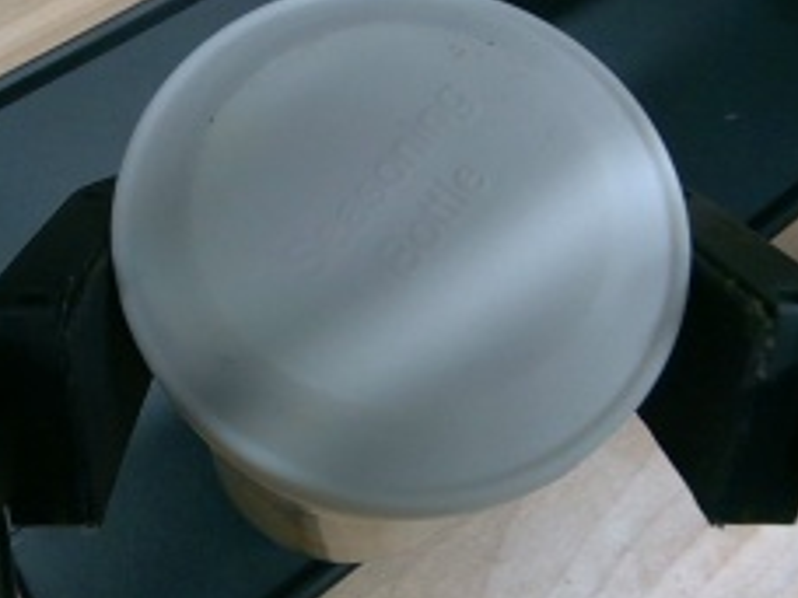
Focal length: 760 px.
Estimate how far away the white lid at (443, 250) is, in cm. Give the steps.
True size ≈ 6.2 cm
Edge pixels: (113, 250), (687, 250)
Apparent size = 687 - 113 = 574 px
Distance from the camera = focal length * true size / apparent size = 760 * 6.2 / 574 = 8.2 cm
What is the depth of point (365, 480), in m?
0.071
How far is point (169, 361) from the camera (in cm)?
7.6
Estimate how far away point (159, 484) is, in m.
0.257
